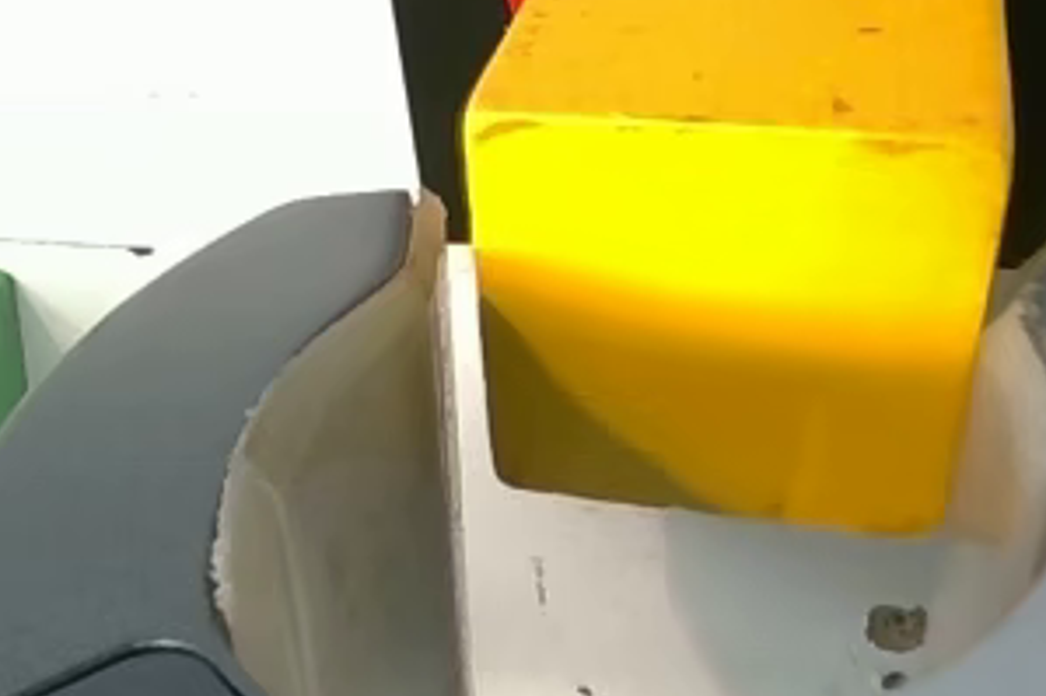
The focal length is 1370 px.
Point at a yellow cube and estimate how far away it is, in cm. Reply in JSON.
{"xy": [739, 141], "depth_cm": 9.8}
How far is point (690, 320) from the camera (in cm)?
10.6
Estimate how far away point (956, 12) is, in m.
0.107
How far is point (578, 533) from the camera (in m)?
0.244
